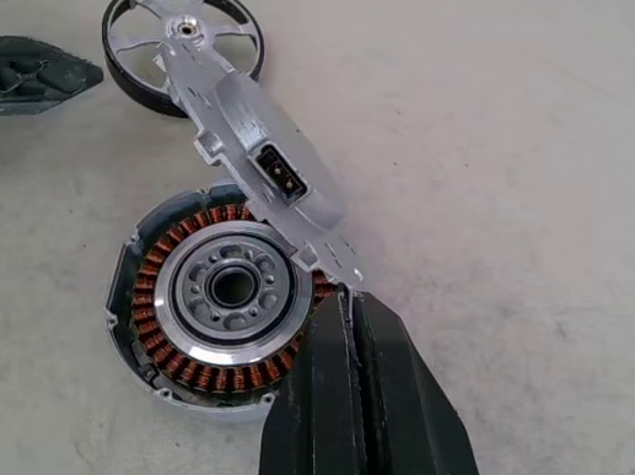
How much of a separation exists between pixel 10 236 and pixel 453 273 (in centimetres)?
18.9

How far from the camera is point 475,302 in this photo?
201 millimetres

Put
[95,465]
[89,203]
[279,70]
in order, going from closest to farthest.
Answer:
[95,465] → [89,203] → [279,70]

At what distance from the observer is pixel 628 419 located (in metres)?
0.180

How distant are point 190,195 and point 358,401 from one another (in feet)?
0.467

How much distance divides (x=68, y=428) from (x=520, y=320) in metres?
0.173

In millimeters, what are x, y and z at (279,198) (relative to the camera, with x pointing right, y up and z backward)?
(-11, 11, -134)

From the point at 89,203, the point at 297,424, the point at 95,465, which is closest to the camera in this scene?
the point at 297,424

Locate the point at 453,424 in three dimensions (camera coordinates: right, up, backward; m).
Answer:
(0.019, -0.027, -0.070)

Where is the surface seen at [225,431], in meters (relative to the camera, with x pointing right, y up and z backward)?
(-0.032, -0.067, -0.167)

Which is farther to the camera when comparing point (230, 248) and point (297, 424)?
point (230, 248)

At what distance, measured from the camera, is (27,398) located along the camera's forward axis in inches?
6.51

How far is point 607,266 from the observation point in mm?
212

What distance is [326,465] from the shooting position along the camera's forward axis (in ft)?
0.198

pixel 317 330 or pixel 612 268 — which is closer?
pixel 317 330

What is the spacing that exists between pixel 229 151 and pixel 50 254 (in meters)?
0.118

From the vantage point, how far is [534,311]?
200mm

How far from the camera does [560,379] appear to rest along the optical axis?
18.7cm

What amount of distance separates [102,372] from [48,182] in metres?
0.098

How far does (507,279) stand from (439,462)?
0.159 metres

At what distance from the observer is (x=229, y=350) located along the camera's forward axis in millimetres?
166

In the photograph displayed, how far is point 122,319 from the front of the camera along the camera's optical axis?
17.4 cm

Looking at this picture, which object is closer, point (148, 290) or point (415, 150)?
point (148, 290)
